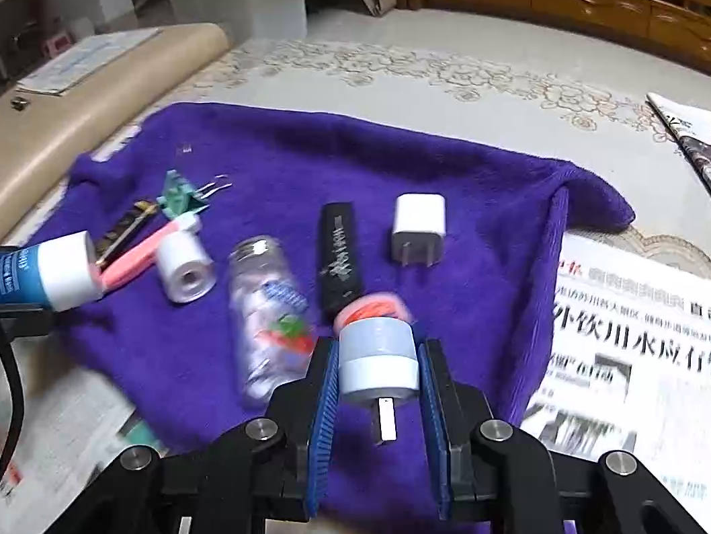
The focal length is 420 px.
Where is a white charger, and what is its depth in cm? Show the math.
Position in the image: (419, 229)
Opposite edges: (417, 265), (419, 193)
Size in pixels = sqrt((419 - 417)^2 + (265 - 193)^2) = 72 px
True size: about 3.9 cm
Depth = focal length * true size / size in pixels = 420 * 3.9 / 72 = 22.8 cm
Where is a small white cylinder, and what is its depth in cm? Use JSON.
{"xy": [185, 265], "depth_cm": 20.5}
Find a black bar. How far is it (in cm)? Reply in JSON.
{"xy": [338, 259], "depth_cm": 21.9}
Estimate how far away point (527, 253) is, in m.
0.21
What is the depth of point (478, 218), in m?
0.24
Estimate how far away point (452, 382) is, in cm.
9.6
